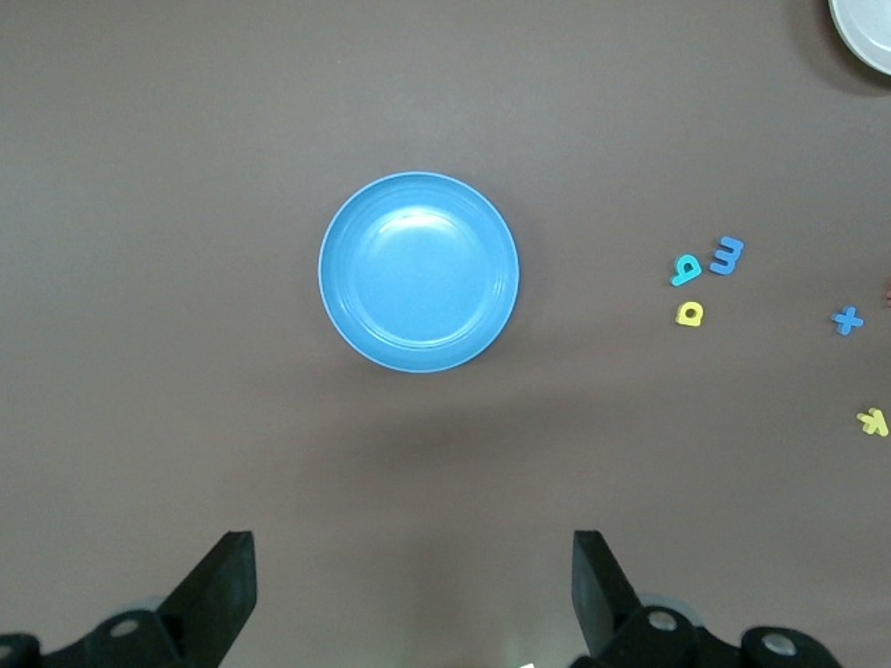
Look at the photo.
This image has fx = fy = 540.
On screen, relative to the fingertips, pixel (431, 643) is lower.
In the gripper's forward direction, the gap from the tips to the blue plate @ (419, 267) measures 39.0 centimeters.
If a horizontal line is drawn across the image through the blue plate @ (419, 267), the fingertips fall below it.
